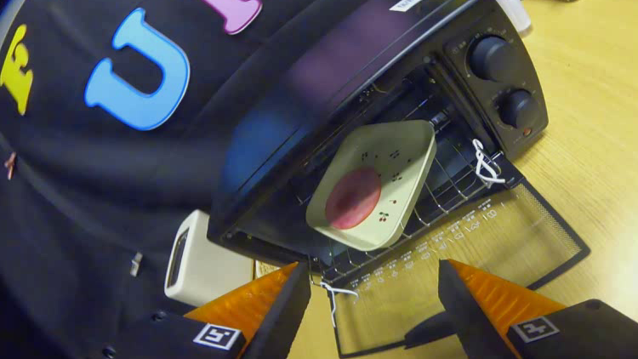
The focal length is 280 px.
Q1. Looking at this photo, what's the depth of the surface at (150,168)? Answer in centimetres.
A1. 78.3

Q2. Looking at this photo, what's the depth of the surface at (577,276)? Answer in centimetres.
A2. 14.7

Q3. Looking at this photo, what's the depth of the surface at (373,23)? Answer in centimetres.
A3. 20.9

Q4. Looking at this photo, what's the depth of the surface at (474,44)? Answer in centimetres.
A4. 14.3

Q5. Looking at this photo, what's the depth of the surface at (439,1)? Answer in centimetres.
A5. 15.0

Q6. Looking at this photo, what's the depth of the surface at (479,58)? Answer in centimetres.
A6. 14.4

